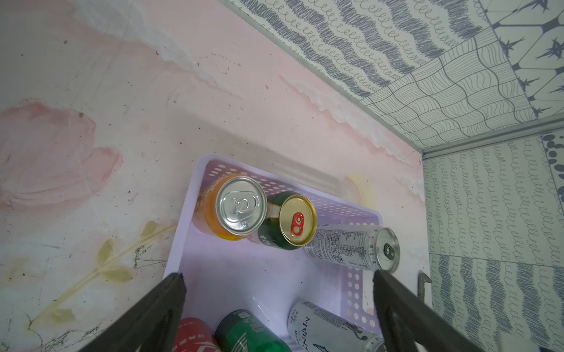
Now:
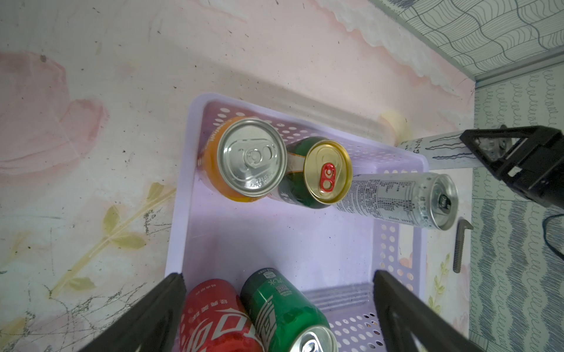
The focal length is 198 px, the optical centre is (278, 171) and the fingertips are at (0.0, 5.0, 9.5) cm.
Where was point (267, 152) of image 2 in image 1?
[252, 201]
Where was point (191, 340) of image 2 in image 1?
out of view
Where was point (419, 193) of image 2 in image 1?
[368, 241]
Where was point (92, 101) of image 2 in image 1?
[111, 149]
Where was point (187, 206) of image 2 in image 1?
[184, 240]
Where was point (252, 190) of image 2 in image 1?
[239, 230]
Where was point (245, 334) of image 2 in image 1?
out of view
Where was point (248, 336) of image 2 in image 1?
out of view
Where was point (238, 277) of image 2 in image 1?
[214, 318]
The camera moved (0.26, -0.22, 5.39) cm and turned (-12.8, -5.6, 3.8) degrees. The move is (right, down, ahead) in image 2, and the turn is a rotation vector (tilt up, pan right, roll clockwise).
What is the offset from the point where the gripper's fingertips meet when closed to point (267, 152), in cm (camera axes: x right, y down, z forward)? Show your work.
In image 1: (252, 201)
Lens distortion: small
Without the rotation = (252, 201) rotated by (12.8, 5.6, -3.8) degrees = (272, 157)
Shift in x = 272 − 267 = 5 px, too small to triangulate
Estimated depth ≈ 15.3 cm
Right of the camera = (x − centre x) × depth / focal length = (267 − 278) × 15.3 / 198 = -0.9 cm
Down from the camera = (y − centre y) × depth / focal length = (152 − 171) × 15.3 / 198 = -1.5 cm
Offset = (right, down, depth) − fingertips = (-0.9, -1.5, 15.3) − (0.0, 5.0, 9.5) = (-0.9, -6.5, 5.8) cm
Would closing now pinch that exact spot? no
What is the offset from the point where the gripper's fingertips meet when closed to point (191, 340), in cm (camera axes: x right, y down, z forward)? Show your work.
In image 1: out of view, so can't triangulate
Estimated depth ≈ 15.5 cm
Right of the camera ≈ -6.8 cm
Down from the camera ≈ 12.4 cm
Offset = (right, down, depth) − fingertips = (-6.8, 12.4, 15.5) − (0.0, 5.0, 9.5) = (-6.8, 7.4, 6.0) cm
Would closing now pinch that exact spot? no
